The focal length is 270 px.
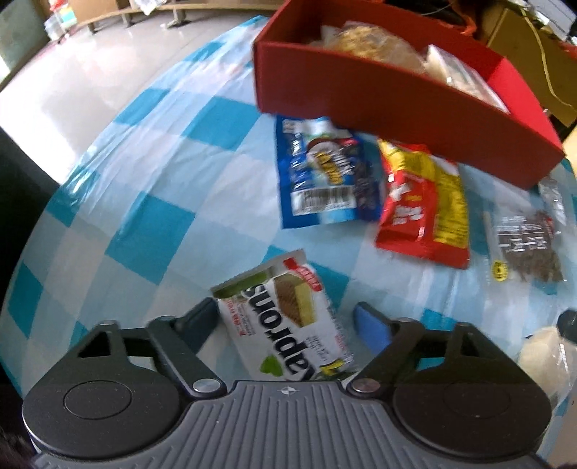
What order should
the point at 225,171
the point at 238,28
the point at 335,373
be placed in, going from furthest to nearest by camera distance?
the point at 238,28, the point at 225,171, the point at 335,373

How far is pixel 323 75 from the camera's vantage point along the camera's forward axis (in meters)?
0.159

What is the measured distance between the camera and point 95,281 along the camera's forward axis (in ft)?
0.520

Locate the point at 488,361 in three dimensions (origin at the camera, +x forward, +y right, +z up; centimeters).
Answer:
(5.9, 6.0, -3.5)

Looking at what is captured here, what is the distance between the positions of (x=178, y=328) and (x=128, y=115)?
0.230m

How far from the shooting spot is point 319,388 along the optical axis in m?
0.060

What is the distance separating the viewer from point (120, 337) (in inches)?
2.97

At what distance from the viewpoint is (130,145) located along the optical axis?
0.651 feet

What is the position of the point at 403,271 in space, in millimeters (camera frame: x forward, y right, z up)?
(166, 76, -18)

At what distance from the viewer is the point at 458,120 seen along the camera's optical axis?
15.9 centimetres

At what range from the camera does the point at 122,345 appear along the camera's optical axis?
0.231 feet

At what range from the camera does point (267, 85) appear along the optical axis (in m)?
0.176

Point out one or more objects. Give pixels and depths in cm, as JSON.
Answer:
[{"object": "wafer pack", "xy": [289, 317], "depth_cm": 13.4}]

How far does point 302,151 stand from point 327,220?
0.052 metres

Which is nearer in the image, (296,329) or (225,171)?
(296,329)

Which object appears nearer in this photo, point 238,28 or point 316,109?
point 316,109

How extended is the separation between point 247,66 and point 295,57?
11.7 centimetres

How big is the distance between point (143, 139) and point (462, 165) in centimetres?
28.4
